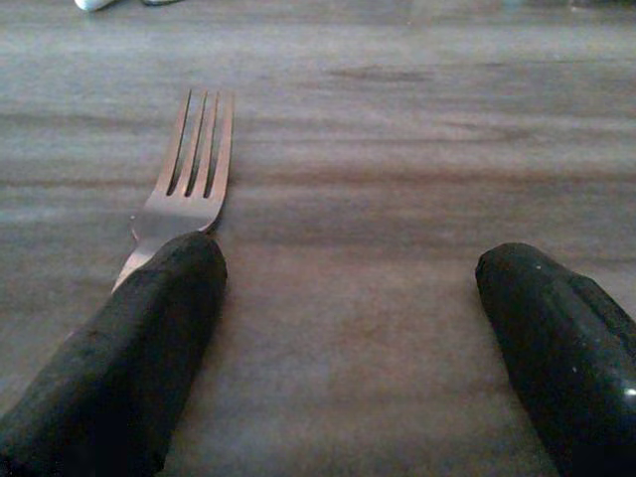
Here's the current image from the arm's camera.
Along the camera's viewing axis, the surface at (422, 186) is 13.1 centimetres out.
The surface at (293, 218) lies at roughly 12.1 centimetres from the camera.
From the viewpoint of this photo, the surface at (625, 232) is 11.8 centimetres away.
From the lens, the surface at (464, 85) is about 17.4 centimetres away.
The straight-line distance between the surface at (422, 186) and the surface at (390, 242) is 2.7 centimetres.
The surface at (544, 153) is at a depth of 14.1 centimetres.
